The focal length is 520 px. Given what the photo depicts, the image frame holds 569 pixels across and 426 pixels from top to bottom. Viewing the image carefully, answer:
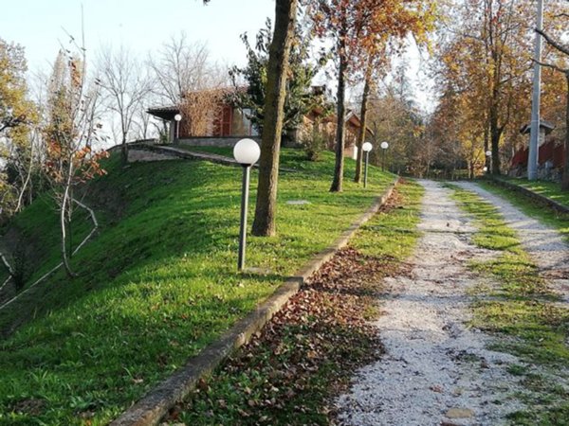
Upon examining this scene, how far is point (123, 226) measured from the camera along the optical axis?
16.5m

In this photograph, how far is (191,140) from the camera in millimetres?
33438

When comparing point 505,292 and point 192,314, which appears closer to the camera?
point 192,314

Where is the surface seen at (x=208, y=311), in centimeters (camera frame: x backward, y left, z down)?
(-482, 71, 92)

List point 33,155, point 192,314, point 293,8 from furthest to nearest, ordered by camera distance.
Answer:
point 33,155 → point 293,8 → point 192,314

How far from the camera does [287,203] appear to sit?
12.8 m

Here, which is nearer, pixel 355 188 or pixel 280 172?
pixel 355 188

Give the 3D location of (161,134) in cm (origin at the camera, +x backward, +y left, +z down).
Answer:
(-4138, 981, -625)

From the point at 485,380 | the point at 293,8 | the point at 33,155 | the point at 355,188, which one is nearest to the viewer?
the point at 485,380

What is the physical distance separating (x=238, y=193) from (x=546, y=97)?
25.1 metres

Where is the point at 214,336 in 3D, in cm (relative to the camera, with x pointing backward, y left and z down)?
(-425, 57, 102)

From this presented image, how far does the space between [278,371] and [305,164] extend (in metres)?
20.4

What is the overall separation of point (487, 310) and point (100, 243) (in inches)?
508

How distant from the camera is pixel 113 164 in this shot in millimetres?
31953

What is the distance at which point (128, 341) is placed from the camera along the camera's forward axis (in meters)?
4.16

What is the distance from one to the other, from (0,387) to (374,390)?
8.42ft

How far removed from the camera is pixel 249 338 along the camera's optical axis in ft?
14.8

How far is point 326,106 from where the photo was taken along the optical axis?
29.5m

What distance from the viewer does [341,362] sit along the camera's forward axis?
14.2 ft

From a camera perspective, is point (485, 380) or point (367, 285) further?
point (367, 285)

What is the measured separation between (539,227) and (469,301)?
6.41m

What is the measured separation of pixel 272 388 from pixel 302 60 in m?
24.3

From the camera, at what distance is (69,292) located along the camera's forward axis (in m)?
12.3
